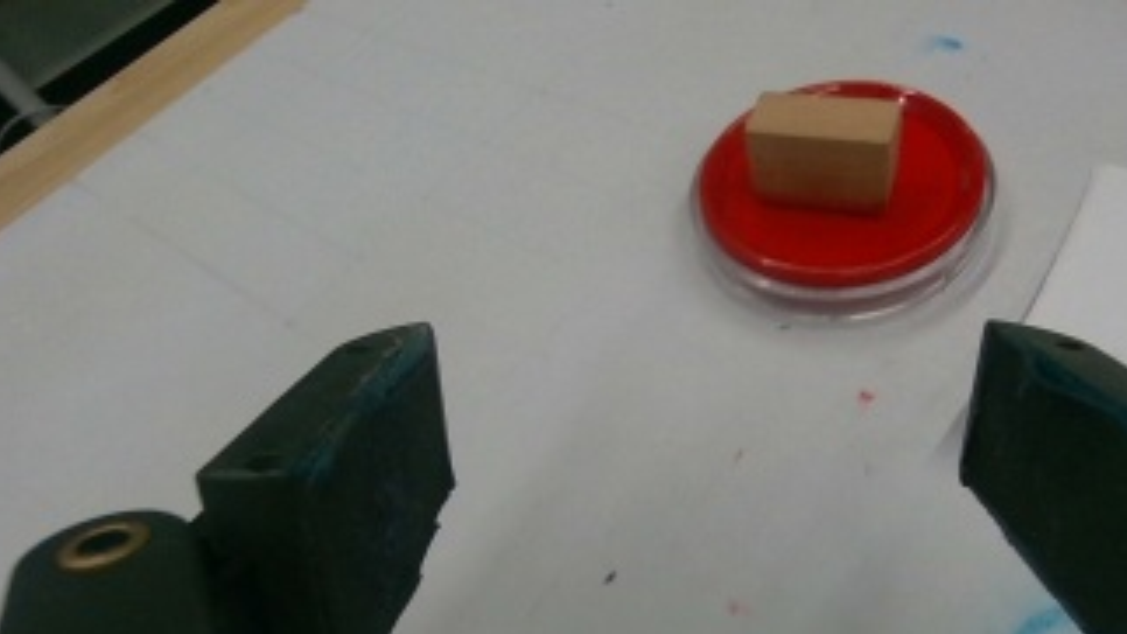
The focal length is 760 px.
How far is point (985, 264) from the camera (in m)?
0.197
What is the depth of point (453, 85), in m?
0.283
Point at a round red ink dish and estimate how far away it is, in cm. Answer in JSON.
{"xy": [831, 264], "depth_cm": 18.6}
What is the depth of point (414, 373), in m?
0.099
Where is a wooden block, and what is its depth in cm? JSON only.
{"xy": [820, 138], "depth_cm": 18.1}
